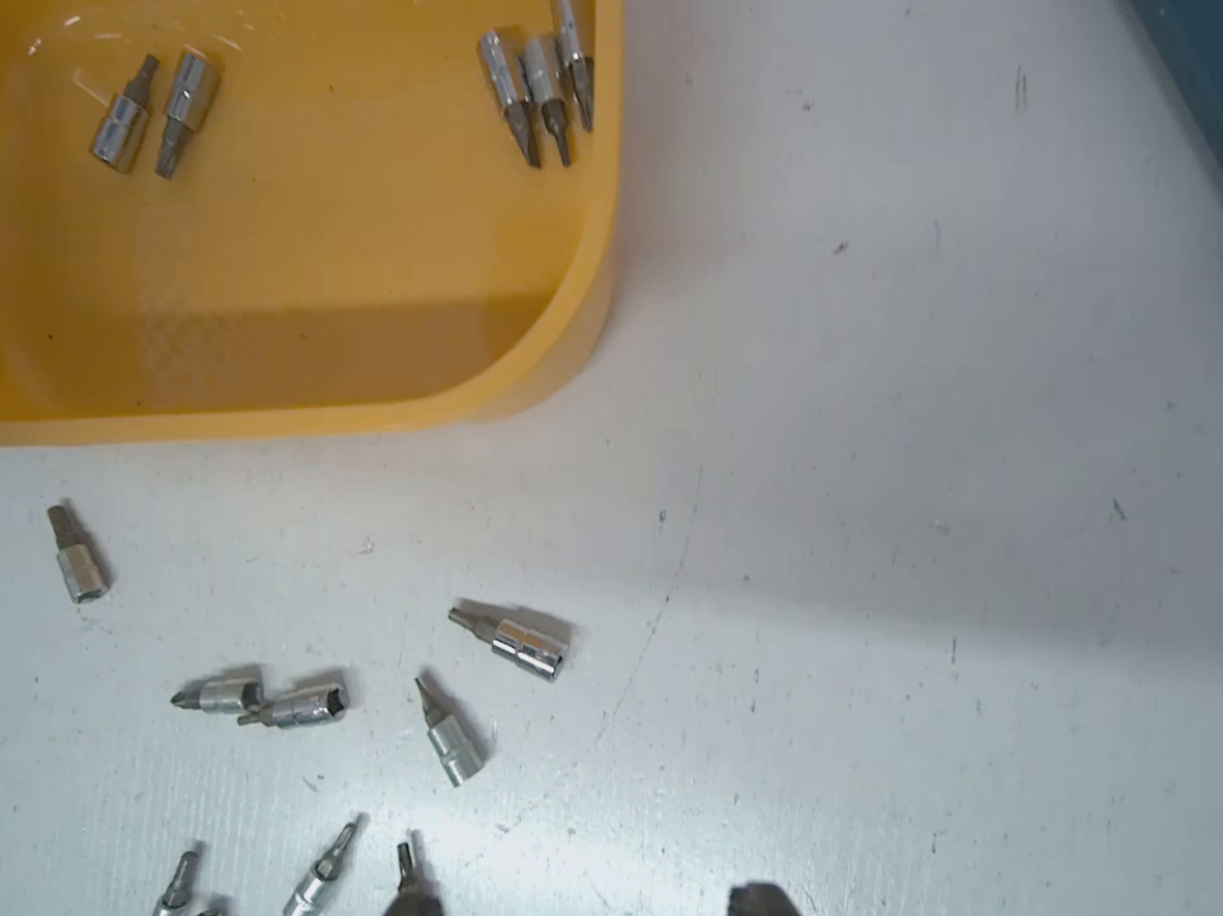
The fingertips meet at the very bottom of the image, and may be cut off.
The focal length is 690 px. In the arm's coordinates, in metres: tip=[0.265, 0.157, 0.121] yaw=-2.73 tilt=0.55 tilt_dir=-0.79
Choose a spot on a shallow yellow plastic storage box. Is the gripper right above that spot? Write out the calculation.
Shallow yellow plastic storage box: pixel (356, 277)
Where the gripper would land: (618, 710)
Offset right in the picture ≈ -0.081 m
Offset up in the picture ≈ 0.124 m
Picture right, in the arm's axes = (cos(yaw), sin(yaw)) = (cos(-2.73), sin(-2.73)) = (-0.916, -0.400)
Picture up, in the arm's axes = (-sin(yaw), cos(yaw)) = (0.400, -0.916)
Move = offset right × picture right + offset up × picture up = -0.081 × (-0.916, -0.400) + 0.124 × (0.400, -0.916) = (0.124, -0.081) m
Goal = tip + move = (0.265, 0.157) + (0.124, -0.081) = (0.389, 0.076) m
Length of the move = √(0.124² + (-0.081)²) = 0.148 m
Lined up (within 0.02 m)? 0.148 ≥ 0.02, so no
